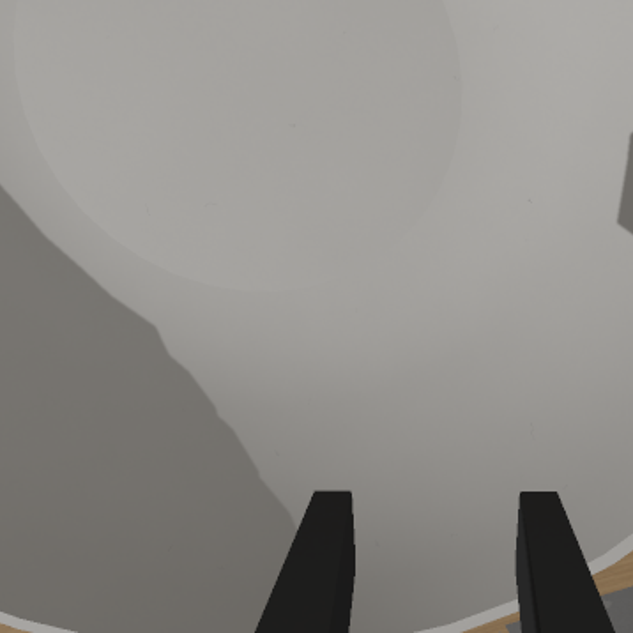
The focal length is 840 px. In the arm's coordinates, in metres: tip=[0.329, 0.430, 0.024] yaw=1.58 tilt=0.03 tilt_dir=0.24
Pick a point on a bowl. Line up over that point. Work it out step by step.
Bowl: pixel (343, 282)
Going straight down, the gripper lands at: (434, 305)
Error right in the image ≈ -0.018 m
Error up in the image ≈ 0.004 m
Image right, in the arm's axes = (cos(yaw), sin(yaw)) = (cos(1.58), sin(1.58)) = (-0.009, 1.000)
Image up, in the arm's axes = (-sin(yaw), cos(yaw)) = (-1.000, -0.009)
Move = error right × image right + error up × image up = -0.018 × (-0.009, 1.000) + 0.004 × (-1.000, -0.009) = (-0.004, -0.018) m
New position = tip + move = (0.329, 0.430) + (-0.004, -0.018) = (0.325, 0.412) m
Length of the move = √((-0.004)² + (-0.018)²) = 0.018 m
Already lined up (within 0.02 m)? 0.018 < 0.02, so yes
